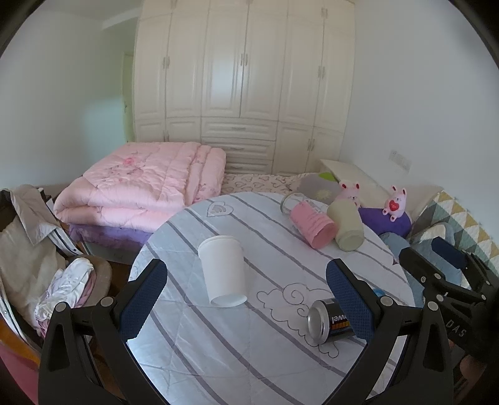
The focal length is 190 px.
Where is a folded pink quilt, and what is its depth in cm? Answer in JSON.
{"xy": [140, 190], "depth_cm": 79.4}
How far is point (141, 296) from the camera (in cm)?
7.4
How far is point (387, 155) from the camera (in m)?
1.190
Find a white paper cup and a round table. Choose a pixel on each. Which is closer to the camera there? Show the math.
White paper cup: at (223, 271), depth ≈ 24.7 cm
Round table: at (193, 348), depth ≈ 18.6 cm
Comparison: 18.6 < 24.7
Closer to the camera: round table
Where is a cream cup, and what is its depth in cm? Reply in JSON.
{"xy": [346, 229], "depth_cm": 34.2}
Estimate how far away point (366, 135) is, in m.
1.461
